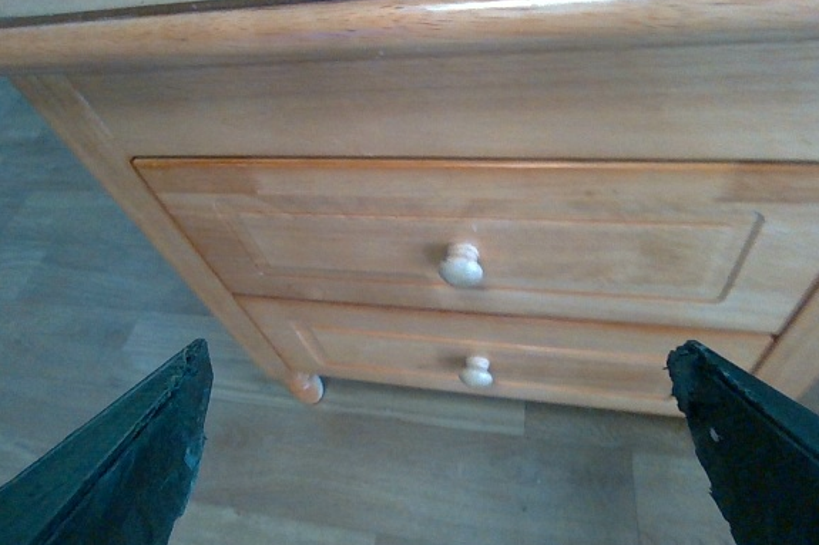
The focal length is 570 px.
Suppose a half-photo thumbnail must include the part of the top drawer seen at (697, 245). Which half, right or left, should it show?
right

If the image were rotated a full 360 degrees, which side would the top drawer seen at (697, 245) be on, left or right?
right

